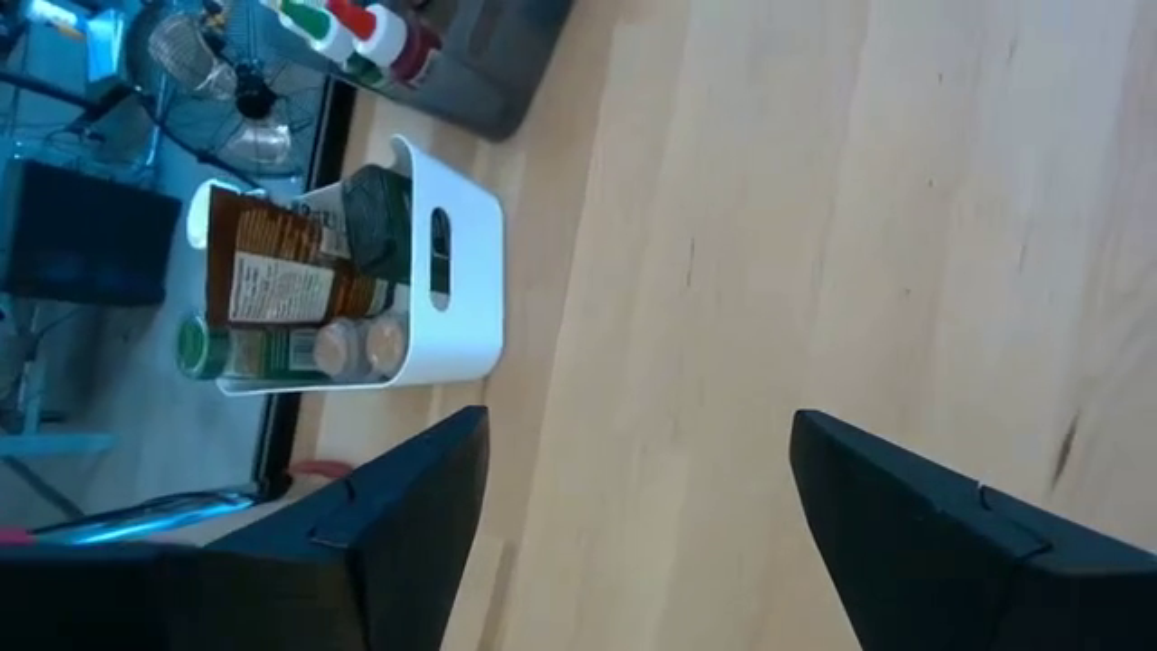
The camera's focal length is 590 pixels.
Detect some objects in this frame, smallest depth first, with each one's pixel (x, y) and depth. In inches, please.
red-capped bottle: [404, 47]; 12.5 in
white plastic bin: [460, 339]; 13.0 in
green-capped bottle: [203, 351]; 13.5 in
brown food pouch: [268, 264]; 13.9 in

